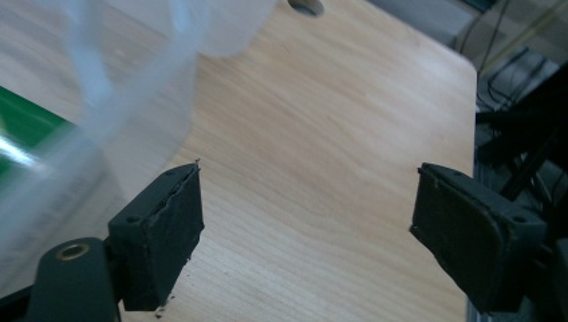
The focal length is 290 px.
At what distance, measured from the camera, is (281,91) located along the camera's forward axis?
0.274 m

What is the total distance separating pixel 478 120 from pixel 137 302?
124.2cm

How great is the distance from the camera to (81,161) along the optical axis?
0.365 ft

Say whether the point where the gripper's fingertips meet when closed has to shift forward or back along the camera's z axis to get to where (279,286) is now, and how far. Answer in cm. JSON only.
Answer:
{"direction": "forward", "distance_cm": 7.7}

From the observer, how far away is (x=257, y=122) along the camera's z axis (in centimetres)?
24.9

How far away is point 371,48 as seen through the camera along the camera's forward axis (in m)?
0.351

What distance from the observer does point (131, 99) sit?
118mm

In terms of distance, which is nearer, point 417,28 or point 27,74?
point 27,74

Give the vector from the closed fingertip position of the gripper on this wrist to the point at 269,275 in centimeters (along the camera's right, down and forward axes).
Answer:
(-1.8, 6.7, 7.8)

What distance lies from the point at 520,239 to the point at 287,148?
0.192 metres

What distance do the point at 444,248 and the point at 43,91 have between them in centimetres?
26.1

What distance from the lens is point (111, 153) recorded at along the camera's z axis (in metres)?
0.129

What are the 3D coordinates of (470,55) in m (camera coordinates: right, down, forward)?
(0.801, -0.452, 1.228)

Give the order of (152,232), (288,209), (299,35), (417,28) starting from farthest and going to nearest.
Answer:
(417,28), (299,35), (288,209), (152,232)

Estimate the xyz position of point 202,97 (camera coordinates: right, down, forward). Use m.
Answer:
(-0.067, -0.054, 0.245)

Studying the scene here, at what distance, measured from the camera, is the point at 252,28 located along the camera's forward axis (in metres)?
0.306

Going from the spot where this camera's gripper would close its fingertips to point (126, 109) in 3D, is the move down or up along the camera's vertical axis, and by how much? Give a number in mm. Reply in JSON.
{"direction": "up", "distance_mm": 30}

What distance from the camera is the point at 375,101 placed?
0.307 metres

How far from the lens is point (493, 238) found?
0.064 m

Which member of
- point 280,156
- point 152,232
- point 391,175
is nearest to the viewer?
point 152,232

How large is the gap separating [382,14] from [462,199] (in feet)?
1.307

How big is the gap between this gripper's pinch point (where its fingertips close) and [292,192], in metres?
0.115

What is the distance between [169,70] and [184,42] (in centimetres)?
1.8

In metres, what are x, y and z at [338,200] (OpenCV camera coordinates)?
(0.045, 0.031, 0.234)

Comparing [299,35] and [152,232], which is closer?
[152,232]

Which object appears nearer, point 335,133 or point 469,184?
point 469,184

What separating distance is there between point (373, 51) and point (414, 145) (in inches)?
5.21
